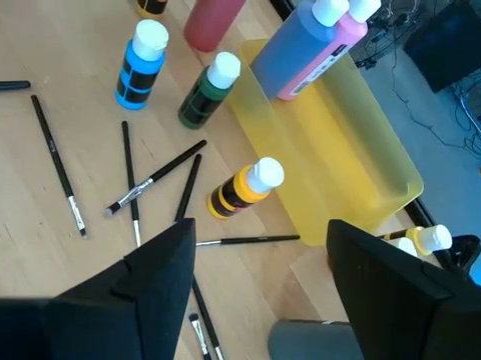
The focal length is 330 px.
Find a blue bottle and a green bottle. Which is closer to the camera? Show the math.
Blue bottle: at (141, 61), depth: about 28.3 cm
Green bottle: at (207, 90), depth: about 31.3 cm
Depths: 28.3 < 31.3
Closer to the camera: blue bottle
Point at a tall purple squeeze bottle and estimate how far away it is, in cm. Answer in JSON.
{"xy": [302, 45], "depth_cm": 32.6}
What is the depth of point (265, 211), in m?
0.379
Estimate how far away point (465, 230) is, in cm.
205.2
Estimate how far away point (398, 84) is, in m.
2.271
